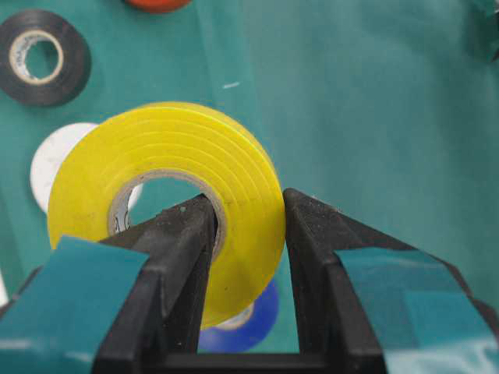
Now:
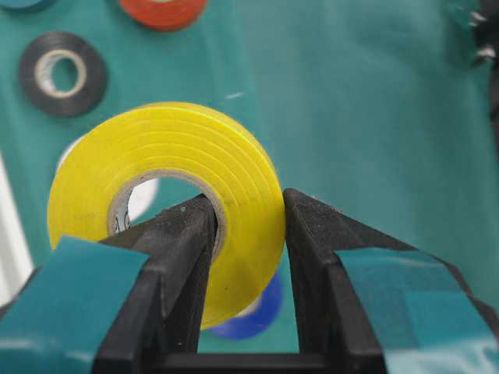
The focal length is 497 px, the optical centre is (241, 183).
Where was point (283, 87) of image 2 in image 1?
[285, 77]
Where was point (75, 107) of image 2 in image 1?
[52, 95]
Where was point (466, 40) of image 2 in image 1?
[488, 28]
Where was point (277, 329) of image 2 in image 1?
[274, 343]
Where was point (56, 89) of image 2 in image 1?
[31, 75]
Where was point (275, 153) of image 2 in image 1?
[275, 150]
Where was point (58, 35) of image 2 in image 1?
[35, 14]
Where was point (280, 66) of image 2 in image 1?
[282, 54]
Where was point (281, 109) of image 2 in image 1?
[282, 101]
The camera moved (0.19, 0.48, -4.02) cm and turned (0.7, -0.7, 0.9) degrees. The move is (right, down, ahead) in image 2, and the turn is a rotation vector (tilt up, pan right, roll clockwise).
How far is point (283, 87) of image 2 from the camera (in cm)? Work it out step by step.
Same point in image 1: (285, 77)
Lens distortion: small
Without the rotation = (285, 77) rotated by (-0.7, 0.7, -0.9) degrees = (289, 82)
Disparity in x = 289 − 283 = 6 px, too small to triangulate
Depth by eye ≈ 42.3 cm
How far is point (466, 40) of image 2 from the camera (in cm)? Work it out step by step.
Same point in image 1: (488, 28)
Lens distortion: small
Without the rotation = (488, 28) rotated by (-0.7, 0.7, -0.9) degrees = (492, 30)
Disparity in x = 492 − 466 = 26 px
Pixels from centre = 492 − 241 = 251 px
Depth = (focal length × move right − pixels from centre × move ahead) / disparity = (497 × 0.19 − 251 × (-4.02)) / 26 = (94.43 − (-1009.02)) / 26 = 1103.45 / 26 = 42.4 cm
